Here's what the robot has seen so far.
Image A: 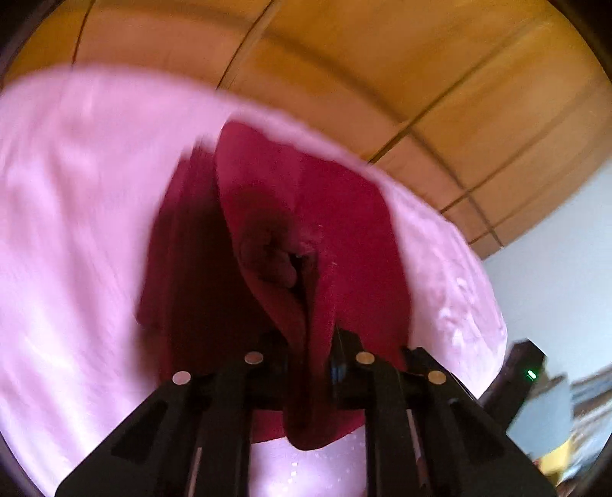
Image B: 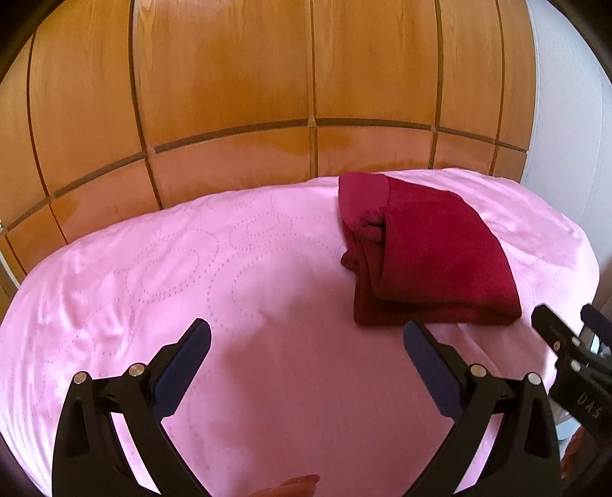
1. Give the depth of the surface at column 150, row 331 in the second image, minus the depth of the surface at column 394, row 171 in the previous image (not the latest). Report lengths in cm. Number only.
-36.6
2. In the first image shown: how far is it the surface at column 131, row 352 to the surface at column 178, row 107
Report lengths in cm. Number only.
30.4
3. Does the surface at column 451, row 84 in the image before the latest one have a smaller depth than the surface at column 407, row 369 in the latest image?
no
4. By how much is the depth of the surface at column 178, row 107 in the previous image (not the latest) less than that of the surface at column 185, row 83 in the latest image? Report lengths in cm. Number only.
5.7
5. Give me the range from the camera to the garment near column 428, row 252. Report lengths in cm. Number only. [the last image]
26.4
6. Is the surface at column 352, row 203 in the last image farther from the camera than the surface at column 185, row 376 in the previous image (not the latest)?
yes
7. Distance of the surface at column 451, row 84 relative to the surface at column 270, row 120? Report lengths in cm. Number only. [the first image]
41.3
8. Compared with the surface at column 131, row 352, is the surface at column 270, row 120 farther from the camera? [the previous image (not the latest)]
yes
